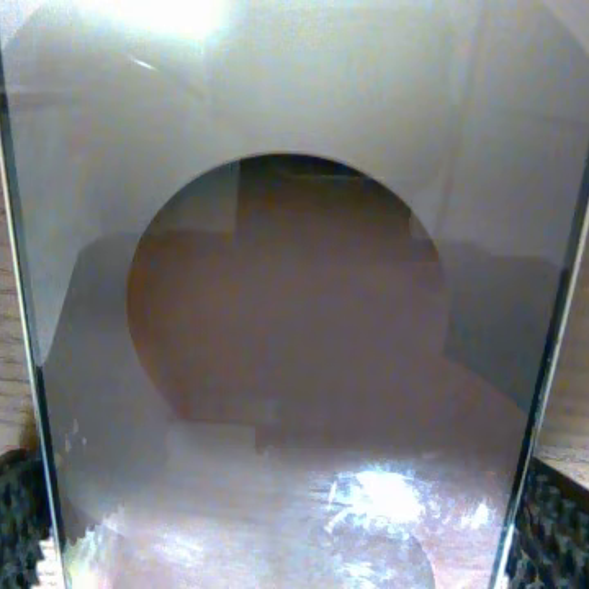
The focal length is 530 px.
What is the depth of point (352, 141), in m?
0.068
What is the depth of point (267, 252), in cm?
7.4
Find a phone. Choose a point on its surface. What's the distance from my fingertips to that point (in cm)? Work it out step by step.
Where the fingertips would meet: at (280, 484), depth: about 9.5 cm
Phone: at (301, 169), depth: about 6.9 cm
Forward = object depth - fingertip depth = 6.9 - 9.5 = -2.6 cm
Right of the fingertips: about 0.3 cm
Down from the fingertips: about -5.0 cm
Straight-line distance = sqrt(forward^2 + right^2 + down^2) = sqrt((-2.6)^2 + 0.3^2 + (-5.0)^2) = 5.6 cm
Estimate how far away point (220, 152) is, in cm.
6.9
